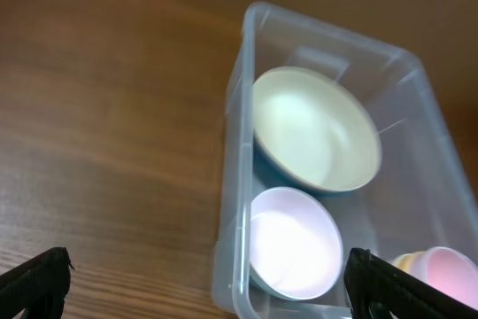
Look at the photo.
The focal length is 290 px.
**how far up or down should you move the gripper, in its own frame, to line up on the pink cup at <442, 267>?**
14.1 cm down.

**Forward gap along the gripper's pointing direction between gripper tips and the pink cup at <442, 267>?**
About 13.1 cm.

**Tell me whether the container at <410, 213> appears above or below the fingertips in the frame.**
Above.

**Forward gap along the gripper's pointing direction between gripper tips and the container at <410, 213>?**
About 24.6 cm.

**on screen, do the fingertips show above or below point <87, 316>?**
Above.

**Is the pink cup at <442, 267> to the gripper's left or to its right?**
Right.

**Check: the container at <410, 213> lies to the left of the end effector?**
No.

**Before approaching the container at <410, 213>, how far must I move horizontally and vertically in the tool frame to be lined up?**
27.3 cm to the right, 16.3 cm down.

